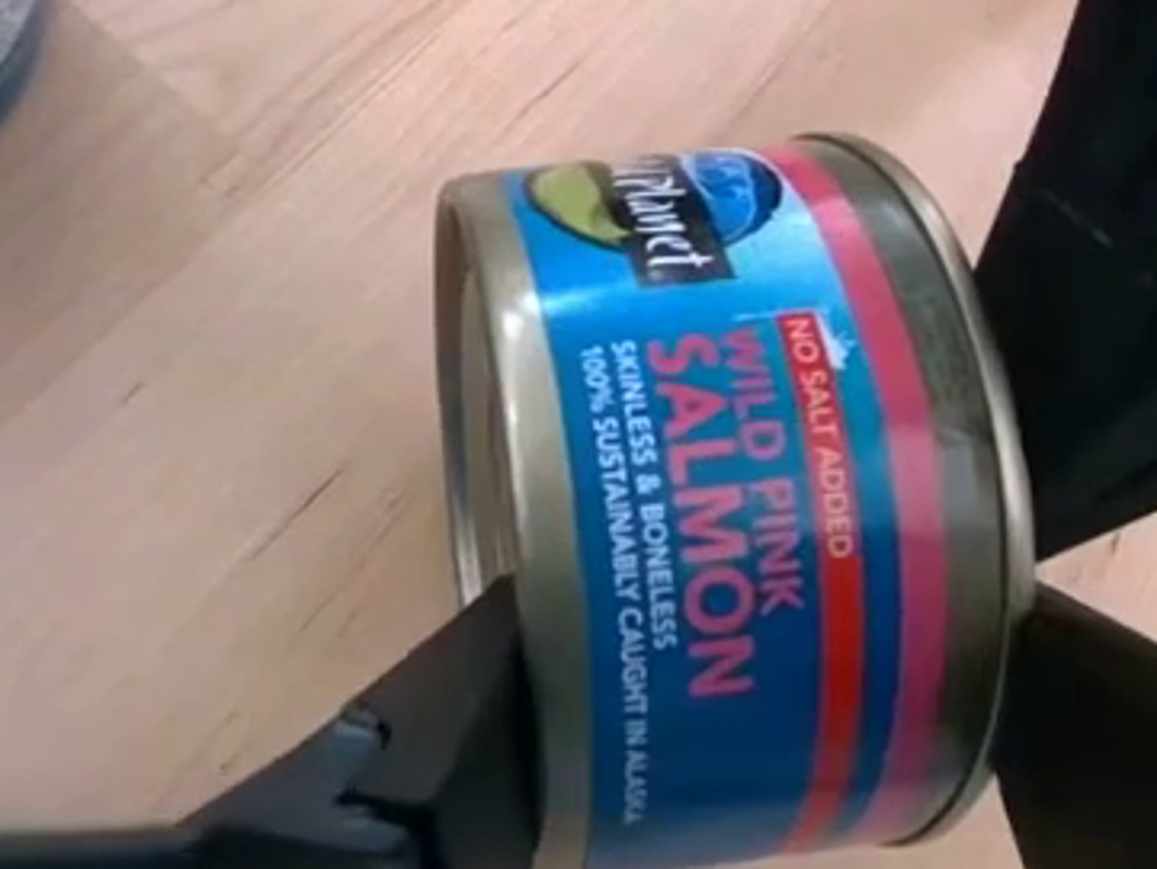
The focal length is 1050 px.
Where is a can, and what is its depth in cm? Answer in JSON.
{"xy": [738, 472], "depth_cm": 8.9}
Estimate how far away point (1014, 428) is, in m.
0.094
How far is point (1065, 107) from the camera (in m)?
0.098
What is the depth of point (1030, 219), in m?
0.100
